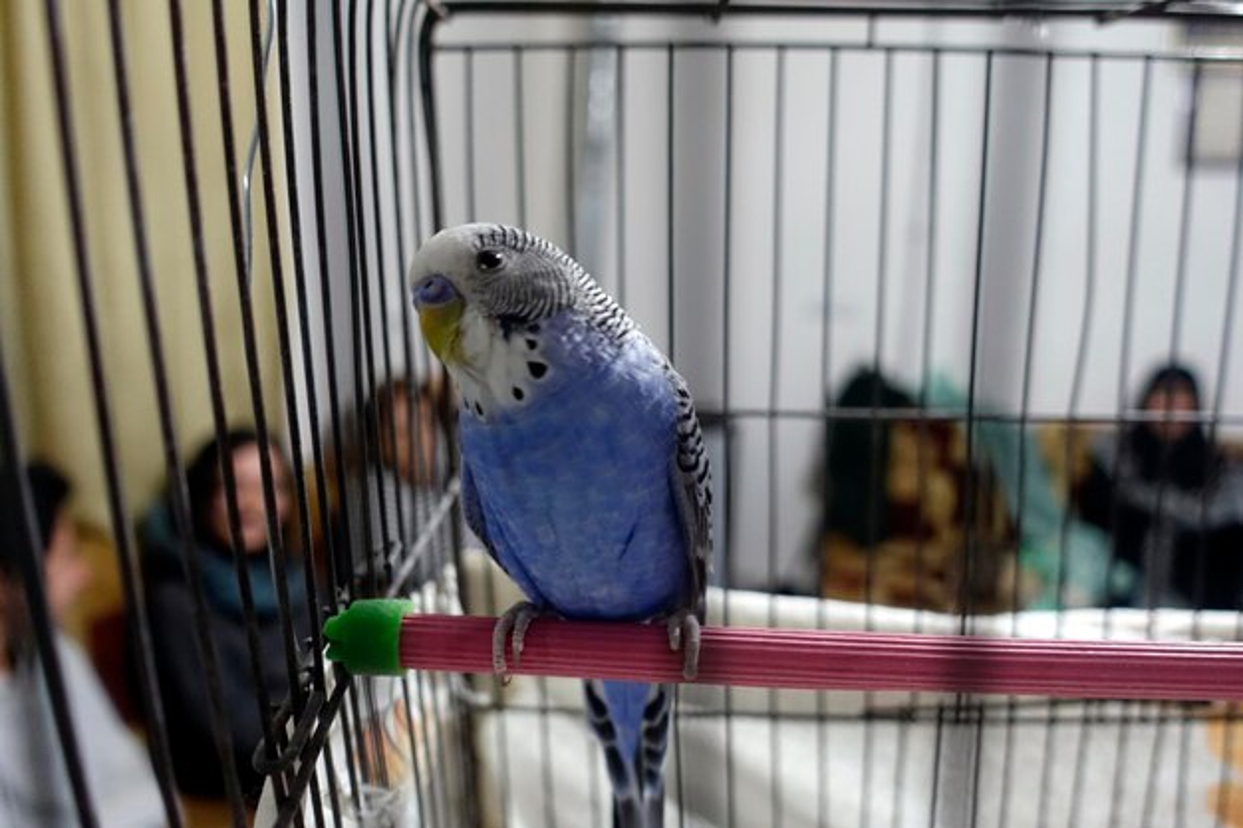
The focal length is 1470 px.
From the lens, the person wearing dark jacket at (223, 612) is about 337 centimetres away.
Comparing how far pixel (489, 104) and pixel (668, 483) are from the camera, the nearer is pixel (668, 483).
Looking through the camera, pixel (493, 259) is about 199 centimetres away.
The picture puts pixel (78, 602) at a depth of 304 centimetres.
